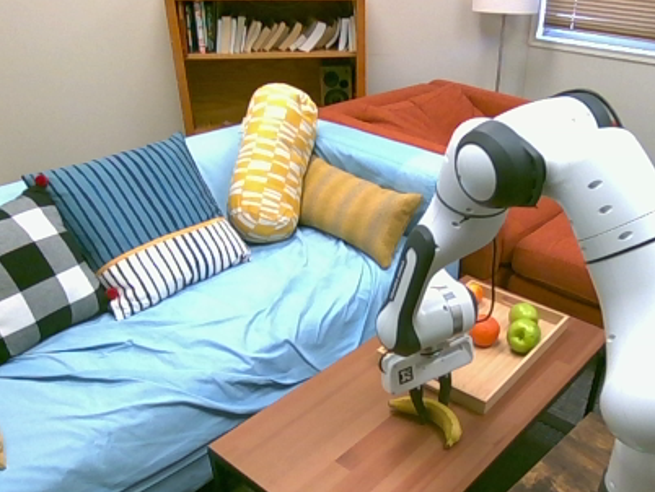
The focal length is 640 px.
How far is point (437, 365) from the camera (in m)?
1.255
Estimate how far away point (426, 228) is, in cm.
94.8
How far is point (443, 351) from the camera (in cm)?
125.4
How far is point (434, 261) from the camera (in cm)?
94.8
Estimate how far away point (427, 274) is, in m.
0.962
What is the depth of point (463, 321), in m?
1.092
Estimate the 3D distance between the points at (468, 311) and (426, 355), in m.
0.164
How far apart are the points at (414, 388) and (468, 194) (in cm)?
48.1
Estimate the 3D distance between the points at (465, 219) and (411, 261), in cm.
11.3
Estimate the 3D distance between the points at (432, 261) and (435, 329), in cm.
15.5
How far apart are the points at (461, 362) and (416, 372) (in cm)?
10.8
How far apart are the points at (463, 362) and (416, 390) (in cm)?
11.3
